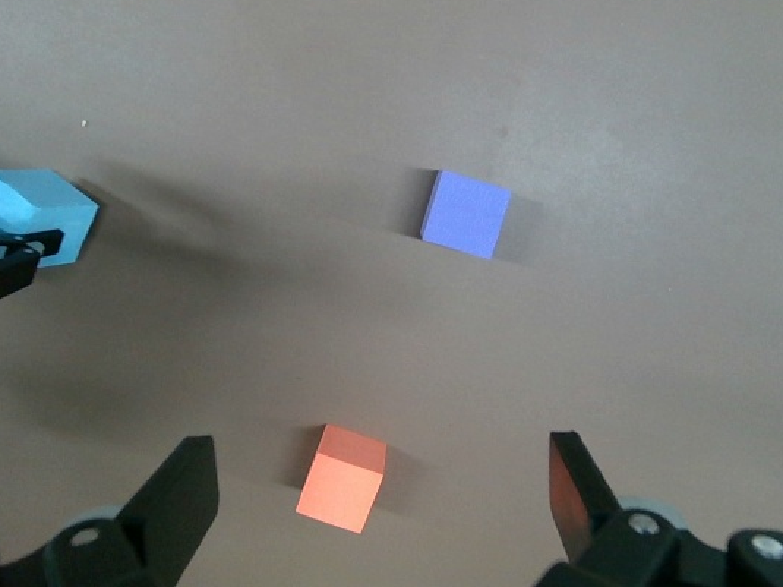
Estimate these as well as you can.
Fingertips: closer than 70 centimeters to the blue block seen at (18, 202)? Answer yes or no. yes
